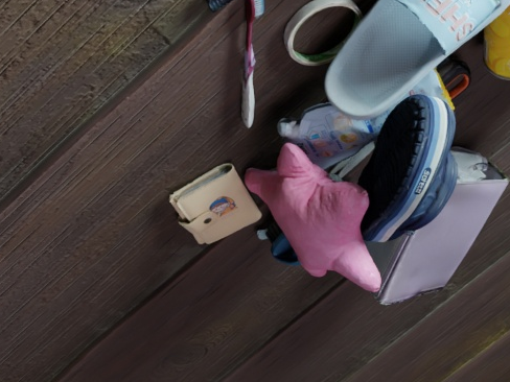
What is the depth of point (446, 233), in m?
1.217
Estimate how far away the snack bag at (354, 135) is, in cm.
105.4
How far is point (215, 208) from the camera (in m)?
1.105
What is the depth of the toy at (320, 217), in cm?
105.8
